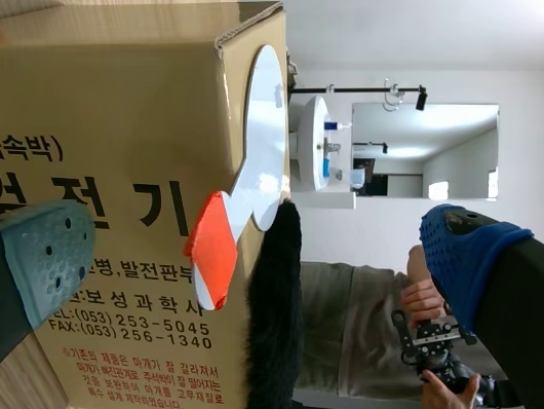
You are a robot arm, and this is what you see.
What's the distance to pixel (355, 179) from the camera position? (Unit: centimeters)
Roughly 253.1 cm from the viewpoint.

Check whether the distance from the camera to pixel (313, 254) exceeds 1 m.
yes

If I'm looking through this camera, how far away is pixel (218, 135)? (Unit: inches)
It's about 4.5 in away.

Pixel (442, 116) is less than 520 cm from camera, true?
yes

